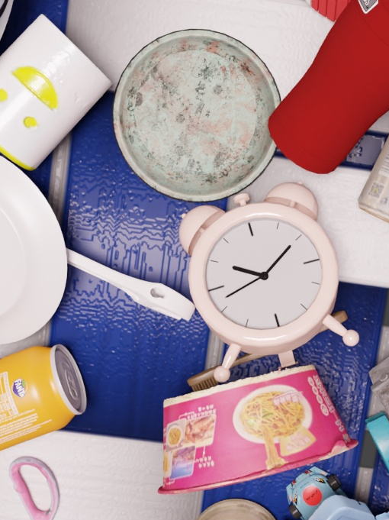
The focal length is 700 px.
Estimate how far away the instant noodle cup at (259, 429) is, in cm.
61.4
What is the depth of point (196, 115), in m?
0.61
